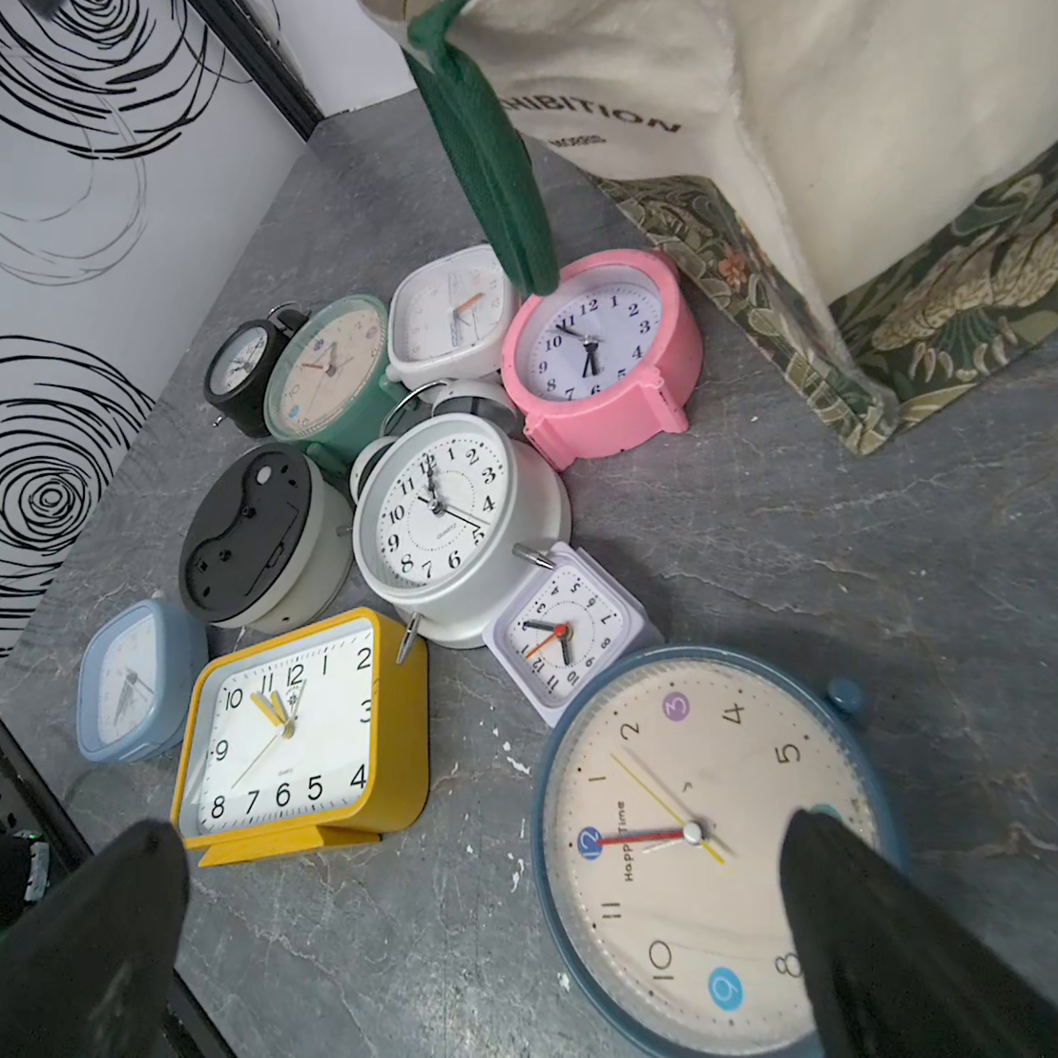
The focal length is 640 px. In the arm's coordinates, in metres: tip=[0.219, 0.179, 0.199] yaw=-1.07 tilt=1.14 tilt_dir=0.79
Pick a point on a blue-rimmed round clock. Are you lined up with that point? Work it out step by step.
Blue-rimmed round clock: pixel (694, 741)
Where the gripper would land if lowered vertically: (744, 906)
Error right in the image ≈ -0.006 m
Error up in the image ≈ 0.049 m
Image right, in the arm's axes = (cos(yaw), sin(yaw)) = (cos(-1.07), sin(-1.07)) = (0.480, -0.877)
Image up, in the arm's axes = (-sin(yaw), cos(yaw)) = (0.877, 0.480)
Move = error right · image right + error up · image up = -0.006 · (0.480, -0.877) + 0.049 · (0.877, 0.480) = (0.040, 0.029) m
Goal = tip + move = (0.219, 0.179) + (0.040, 0.029) = (0.259, 0.208) m
Distance to move = √(0.040² + 0.029²) = 0.049 m
Lined up (within 0.02 m)? 0.049 ≥ 0.02, so no
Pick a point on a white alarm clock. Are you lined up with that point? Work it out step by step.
White alarm clock: pixel (573, 622)
Where the gripper would land if lowered vertically: (744, 906)
Error right in the image ≈ -0.052 m
Error up in the image ≈ 0.103 m
Image right, in the arm's axes = (cos(yaw), sin(yaw)) = (cos(-1.07), sin(-1.07)) = (0.480, -0.877)
Image up, in the arm's axes = (-sin(yaw), cos(yaw)) = (0.877, 0.480)
Move = error right · image right + error up · image up = -0.052 · (0.480, -0.877) + 0.103 · (0.877, 0.480) = (0.065, 0.095) m
Goal = tip + move = (0.219, 0.179) + (0.065, 0.095) = (0.284, 0.274) m
Distance to move = √(0.065² + 0.095²) = 0.115 m
Lined up (within 0.02 m)? 0.115 ≥ 0.02, so no
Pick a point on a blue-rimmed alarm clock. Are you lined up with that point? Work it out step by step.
Blue-rimmed alarm clock: pixel (148, 654)
Where the gripper would land if lowered vertically: (744, 906)
Error right in the image ≈ -0.353 m
Error up in the image ≈ 0.140 m
Image right, in the arm's axes = (cos(yaw), sin(yaw)) = (cos(-1.07), sin(-1.07)) = (0.480, -0.877)
Image up, in the arm's axes = (-sin(yaw), cos(yaw)) = (0.877, 0.480)
Move = error right · image right + error up · image up = -0.353 · (0.480, -0.877) + 0.140 · (0.877, 0.480) = (-0.047, 0.377) m
Goal = tip + move = (0.219, 0.179) + (-0.047, 0.377) = (0.172, 0.556) m
Distance to move = √((-0.047)² + 0.377²) = 0.380 m
Lined up (within 0.02 m)? 0.380 ≥ 0.02, so no
